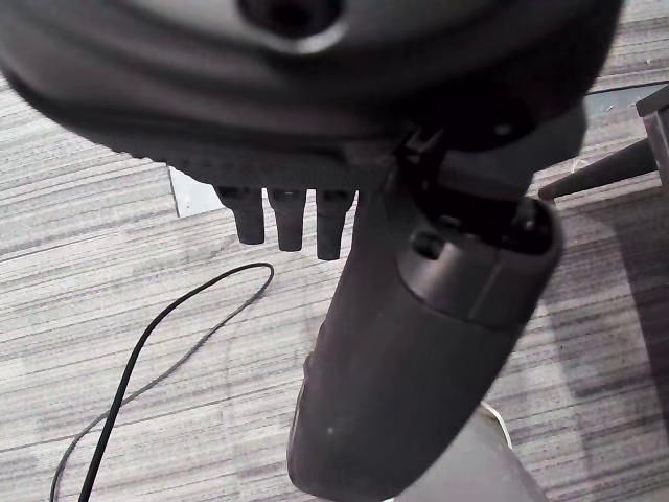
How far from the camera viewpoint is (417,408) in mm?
62

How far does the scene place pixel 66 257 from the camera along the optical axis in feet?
1.691

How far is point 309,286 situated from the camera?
530 millimetres

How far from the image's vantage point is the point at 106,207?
1.713 feet

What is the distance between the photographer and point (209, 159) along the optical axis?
64 mm

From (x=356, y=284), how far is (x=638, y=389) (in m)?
0.755

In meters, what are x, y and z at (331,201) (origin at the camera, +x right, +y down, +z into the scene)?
(-0.001, -0.021, 0.112)

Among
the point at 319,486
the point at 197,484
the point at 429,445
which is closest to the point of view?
the point at 429,445

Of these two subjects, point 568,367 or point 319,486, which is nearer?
point 319,486

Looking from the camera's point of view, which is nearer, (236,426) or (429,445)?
(429,445)

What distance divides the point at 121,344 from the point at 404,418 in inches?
22.73

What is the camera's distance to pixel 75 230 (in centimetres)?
51.8

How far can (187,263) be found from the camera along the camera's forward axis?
520mm

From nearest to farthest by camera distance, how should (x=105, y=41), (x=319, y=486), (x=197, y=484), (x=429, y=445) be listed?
(x=105, y=41), (x=429, y=445), (x=319, y=486), (x=197, y=484)

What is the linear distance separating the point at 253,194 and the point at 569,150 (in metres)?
0.093

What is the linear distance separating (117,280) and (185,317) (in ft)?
0.414

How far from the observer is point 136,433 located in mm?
498

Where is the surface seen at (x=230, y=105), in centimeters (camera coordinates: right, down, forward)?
(-1.5, -2.3, 4.6)

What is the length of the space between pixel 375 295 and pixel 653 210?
751mm

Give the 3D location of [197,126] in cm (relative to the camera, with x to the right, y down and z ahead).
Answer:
(-2.2, -2.2, 5.0)

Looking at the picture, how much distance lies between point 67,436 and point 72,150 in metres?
0.470

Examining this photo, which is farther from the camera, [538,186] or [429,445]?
[538,186]

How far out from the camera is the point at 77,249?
1.694ft
